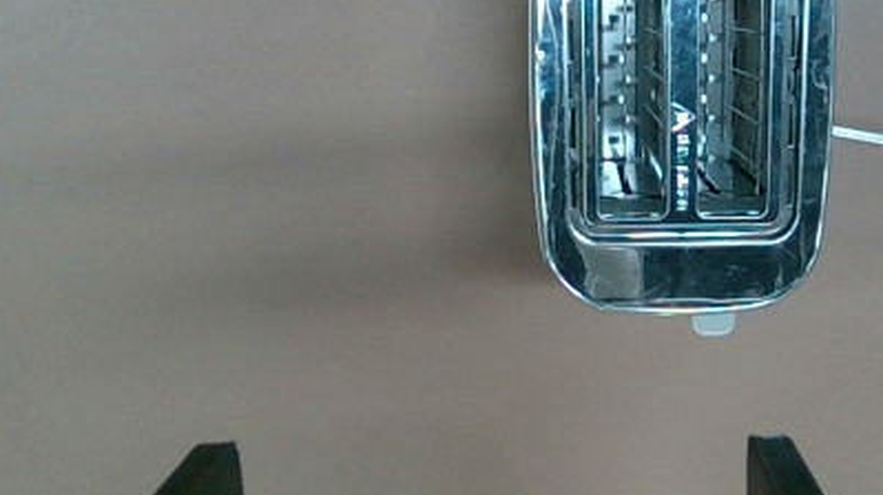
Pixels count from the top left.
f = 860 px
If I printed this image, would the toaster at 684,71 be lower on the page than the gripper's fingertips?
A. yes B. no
B. no
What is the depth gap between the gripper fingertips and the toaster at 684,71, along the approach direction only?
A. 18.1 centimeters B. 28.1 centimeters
B. 28.1 centimeters
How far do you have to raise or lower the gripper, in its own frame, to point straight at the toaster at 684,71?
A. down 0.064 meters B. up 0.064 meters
B. up 0.064 meters
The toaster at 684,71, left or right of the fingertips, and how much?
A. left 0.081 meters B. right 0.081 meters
B. right 0.081 meters
